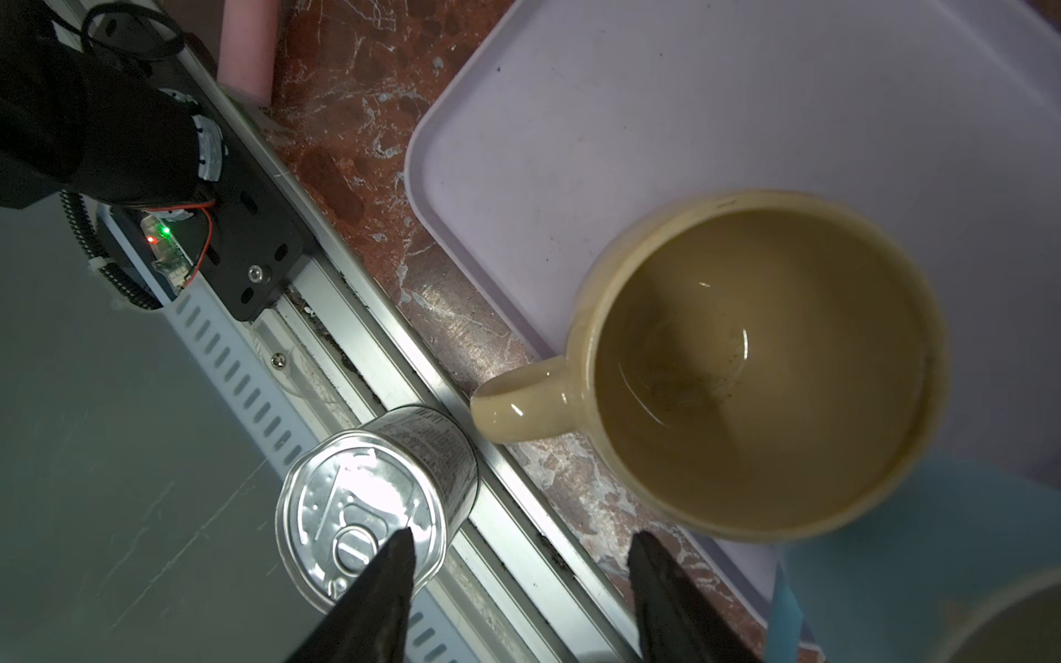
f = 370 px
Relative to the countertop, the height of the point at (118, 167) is 5.7 centimetres.
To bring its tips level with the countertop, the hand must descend 11.0 centimetres.
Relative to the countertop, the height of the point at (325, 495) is 6.2 centimetres.
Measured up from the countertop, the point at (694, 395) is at 1.6 centimetres.
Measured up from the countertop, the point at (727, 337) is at 1.9 centimetres.
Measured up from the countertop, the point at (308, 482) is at 6.2 centimetres.
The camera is 19.9 centimetres above the countertop.
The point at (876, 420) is 8.5 centimetres above the countertop.
